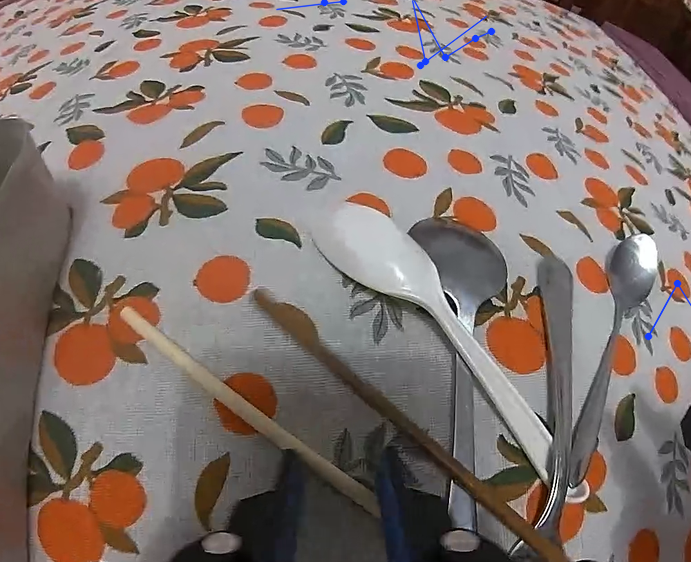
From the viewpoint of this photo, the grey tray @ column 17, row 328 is 11.5 cm away.
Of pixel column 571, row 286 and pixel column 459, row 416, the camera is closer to pixel column 459, row 416.
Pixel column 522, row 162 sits 22.4 cm from the camera.
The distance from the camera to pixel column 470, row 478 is 12.7 cm.
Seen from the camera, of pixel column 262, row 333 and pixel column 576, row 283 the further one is pixel column 576, row 283.
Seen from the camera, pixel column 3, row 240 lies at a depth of 10.6 cm.
